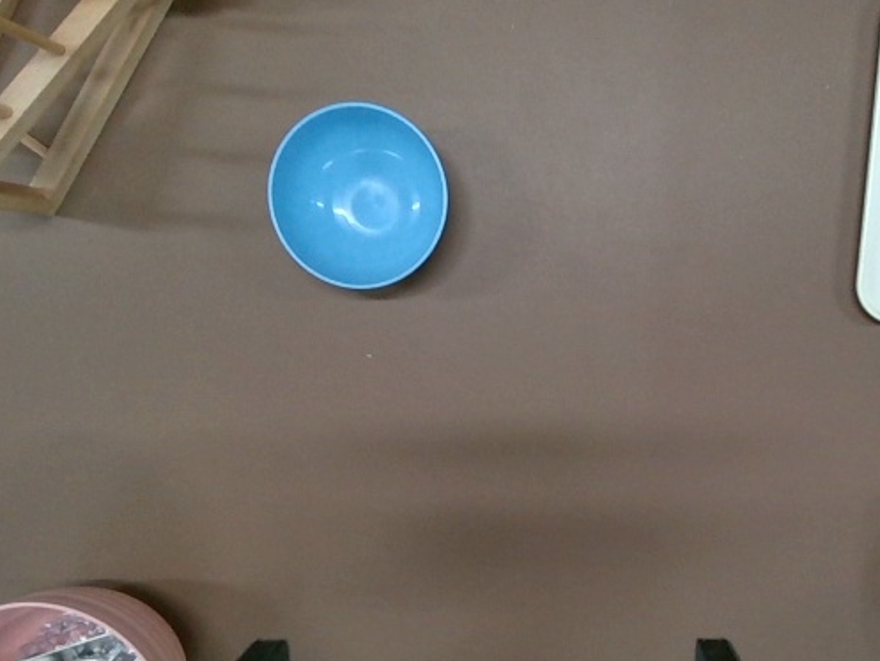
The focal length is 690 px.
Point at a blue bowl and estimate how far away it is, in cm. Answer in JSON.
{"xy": [358, 181], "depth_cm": 54.4}
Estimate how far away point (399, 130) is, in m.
0.512
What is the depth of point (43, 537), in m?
0.612
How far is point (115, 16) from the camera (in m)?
0.497
